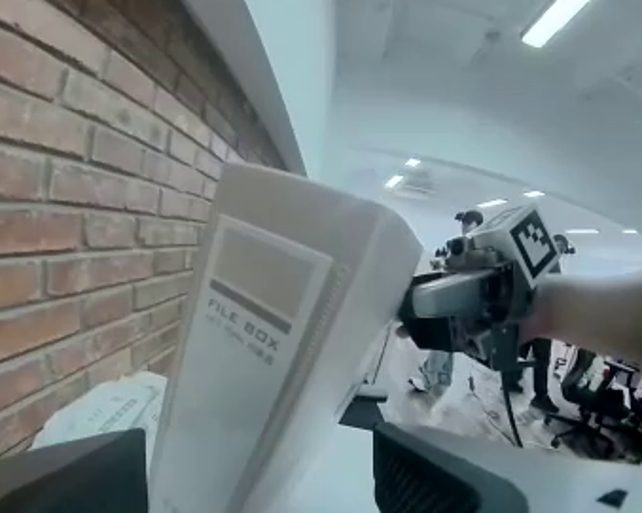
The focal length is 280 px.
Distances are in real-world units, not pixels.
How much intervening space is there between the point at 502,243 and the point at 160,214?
20.50 inches

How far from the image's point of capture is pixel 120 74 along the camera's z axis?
313 mm

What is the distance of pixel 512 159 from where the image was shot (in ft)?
9.548

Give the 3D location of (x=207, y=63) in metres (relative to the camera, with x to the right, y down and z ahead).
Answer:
(-0.231, -0.439, 0.549)

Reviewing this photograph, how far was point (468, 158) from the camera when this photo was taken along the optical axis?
291.6cm

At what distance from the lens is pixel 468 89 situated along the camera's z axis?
9.156ft

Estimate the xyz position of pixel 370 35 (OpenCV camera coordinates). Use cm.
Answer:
(55.3, -214.5, 250.7)

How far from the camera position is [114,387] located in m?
0.320

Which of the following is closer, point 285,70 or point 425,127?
point 285,70

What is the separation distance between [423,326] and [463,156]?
315.3 cm

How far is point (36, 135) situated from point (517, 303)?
0.510 m

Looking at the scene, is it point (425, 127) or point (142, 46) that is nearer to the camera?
point (142, 46)

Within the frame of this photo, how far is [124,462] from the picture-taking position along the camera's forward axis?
56mm

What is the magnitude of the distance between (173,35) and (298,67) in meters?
0.557

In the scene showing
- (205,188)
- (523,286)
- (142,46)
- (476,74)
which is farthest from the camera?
(476,74)

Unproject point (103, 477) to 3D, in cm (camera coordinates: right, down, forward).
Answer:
(-5.3, 5.6, 4.6)

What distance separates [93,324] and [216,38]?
575 millimetres

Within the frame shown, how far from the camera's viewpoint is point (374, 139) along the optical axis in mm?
2888

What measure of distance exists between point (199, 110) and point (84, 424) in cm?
62.5

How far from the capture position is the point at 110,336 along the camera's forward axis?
0.366 m

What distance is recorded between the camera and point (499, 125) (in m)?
2.857

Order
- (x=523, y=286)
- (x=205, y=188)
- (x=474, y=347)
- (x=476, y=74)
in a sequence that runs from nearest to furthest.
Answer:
(x=523, y=286) < (x=474, y=347) < (x=205, y=188) < (x=476, y=74)

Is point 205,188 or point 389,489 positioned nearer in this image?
point 389,489
